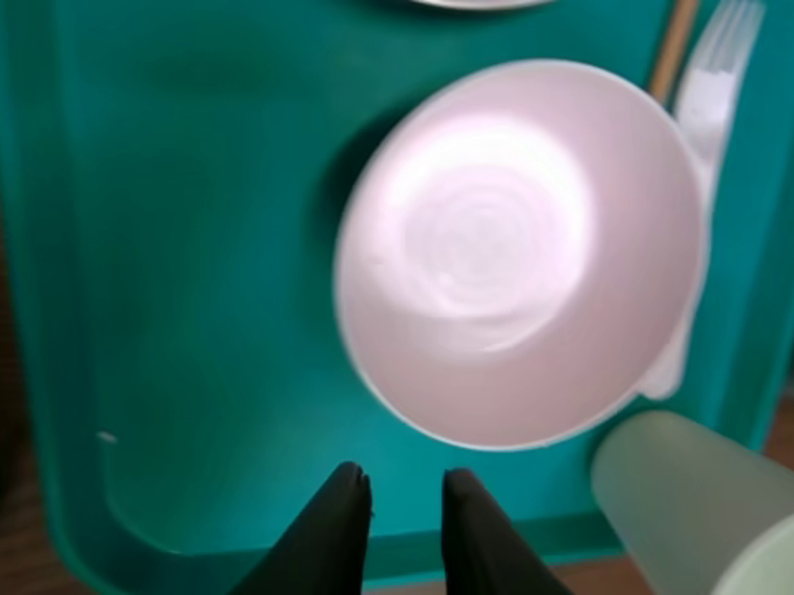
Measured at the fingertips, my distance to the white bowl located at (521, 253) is 130 mm.
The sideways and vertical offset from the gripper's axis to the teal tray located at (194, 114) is 67 mm left and 50 mm up.
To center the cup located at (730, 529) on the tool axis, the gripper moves 107 mm right and 73 mm down.
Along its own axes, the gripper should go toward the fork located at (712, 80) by 115 mm right and 58 mm up.
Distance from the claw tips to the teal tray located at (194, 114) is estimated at 135 mm.
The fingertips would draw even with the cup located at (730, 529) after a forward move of 54 mm.
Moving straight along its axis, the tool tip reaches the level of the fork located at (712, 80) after 145 mm.
